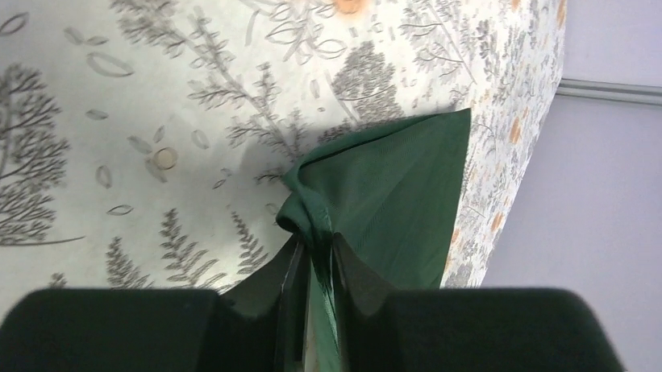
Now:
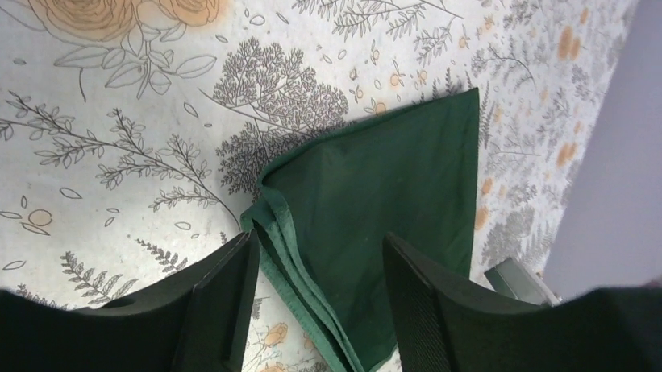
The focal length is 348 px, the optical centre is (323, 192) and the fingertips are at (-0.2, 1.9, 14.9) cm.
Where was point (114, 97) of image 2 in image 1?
[269, 51]
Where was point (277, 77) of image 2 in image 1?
[374, 84]
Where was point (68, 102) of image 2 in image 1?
[236, 39]
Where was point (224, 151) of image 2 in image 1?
[323, 140]
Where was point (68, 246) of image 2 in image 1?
[176, 202]
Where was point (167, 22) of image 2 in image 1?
out of view
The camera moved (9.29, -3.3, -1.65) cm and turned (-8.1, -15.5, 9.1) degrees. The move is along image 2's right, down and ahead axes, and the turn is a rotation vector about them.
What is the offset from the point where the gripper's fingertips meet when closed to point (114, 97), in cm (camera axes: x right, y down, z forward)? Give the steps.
In image 1: (269, 51)
Lens distortion: small
Without the rotation = (269, 51) rotated by (8.1, 15.5, -9.1) degrees = (336, -4)
Disparity in x = 336 - 114 = 222 px
Pixels from centre = 336 - 323 = 13 px
Depth = (focal length * move right - pixels from centre * move ahead) / disparity = (348 * 9.29 - 13 * (-1.65)) / 222 = (3232.92 - (-21.45)) / 222 = 3254.37 / 222 = 14.7 cm
Right of the camera = (x - centre x) * depth / focal length = (114 - 323) * 14.7 / 348 = -8.8 cm
Down from the camera = (y - centre y) * depth / focal length = (97 - 192) * 14.7 / 348 = -4.0 cm
From the fingertips = (right, down, depth) - fingertips = (-8.8, -4.0, 14.7) - (-0.2, 1.9, 14.9) = (-8.6, -5.9, -0.2) cm
Is that point where the fingertips would close? no
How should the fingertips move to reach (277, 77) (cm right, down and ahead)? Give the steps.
In image 1: (374, 84)
Lens distortion: small
Without the rotation = (374, 84) rotated by (8.1, 15.5, -9.1) degrees = (458, 0)
Disparity in x = 458 - 277 = 181 px
Pixels from centre = 458 - 323 = 135 px
Depth = (focal length * move right - pixels from centre * move ahead) / disparity = (348 * 9.29 - 135 * (-1.65)) / 181 = (3232.92 - (-222.75)) / 181 = 3455.67 / 181 = 19.1 cm
Right of the camera = (x - centre x) * depth / focal length = (277 - 323) * 19.1 / 348 = -2.5 cm
Down from the camera = (y - centre y) * depth / focal length = (77 - 192) * 19.1 / 348 = -6.3 cm
From the fingertips = (right, down, depth) - fingertips = (-2.5, -6.3, 19.1) - (-0.2, 1.9, 14.9) = (-2.3, -8.2, 4.2) cm
Is that point where the fingertips would close? no
